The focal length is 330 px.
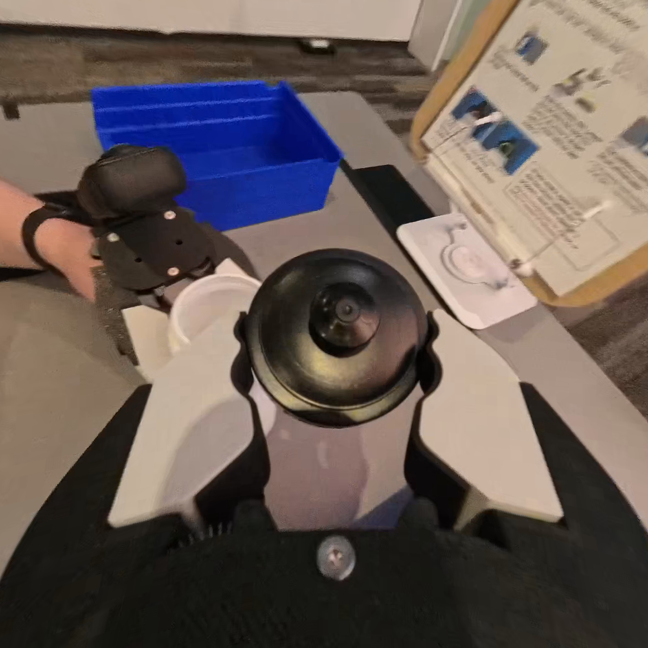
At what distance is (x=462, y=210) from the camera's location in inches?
15.76

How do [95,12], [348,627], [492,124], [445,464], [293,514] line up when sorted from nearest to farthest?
[348,627] < [445,464] < [293,514] < [492,124] < [95,12]

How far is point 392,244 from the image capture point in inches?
21.43

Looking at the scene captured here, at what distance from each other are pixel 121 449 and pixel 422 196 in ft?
2.168

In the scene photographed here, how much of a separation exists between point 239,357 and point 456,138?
0.443m

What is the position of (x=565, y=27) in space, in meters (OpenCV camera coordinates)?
(0.241, -0.295, 0.318)

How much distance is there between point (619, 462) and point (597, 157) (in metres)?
0.370

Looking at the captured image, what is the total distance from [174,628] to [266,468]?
35 mm

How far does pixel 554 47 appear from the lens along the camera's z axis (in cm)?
32.7

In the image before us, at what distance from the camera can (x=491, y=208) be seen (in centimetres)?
38.4

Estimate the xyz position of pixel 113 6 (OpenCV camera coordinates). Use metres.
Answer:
(-1.269, -1.930, 2.096)

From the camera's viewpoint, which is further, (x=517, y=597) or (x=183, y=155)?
(x=183, y=155)

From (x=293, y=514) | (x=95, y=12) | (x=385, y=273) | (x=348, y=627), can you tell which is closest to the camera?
(x=348, y=627)

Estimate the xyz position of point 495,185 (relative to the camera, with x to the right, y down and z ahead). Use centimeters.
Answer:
(20.4, -16.3, 38.0)

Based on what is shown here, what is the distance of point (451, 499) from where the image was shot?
65mm

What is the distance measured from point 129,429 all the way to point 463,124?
48.1cm

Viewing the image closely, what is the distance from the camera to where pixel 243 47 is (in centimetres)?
244.0

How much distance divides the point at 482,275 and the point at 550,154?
0.216 metres

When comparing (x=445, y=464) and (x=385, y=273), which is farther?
(x=385, y=273)

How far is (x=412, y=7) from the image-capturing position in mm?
2786

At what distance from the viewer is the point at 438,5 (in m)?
2.647

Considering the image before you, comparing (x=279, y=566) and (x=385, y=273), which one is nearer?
(x=279, y=566)

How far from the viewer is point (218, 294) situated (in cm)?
21.4
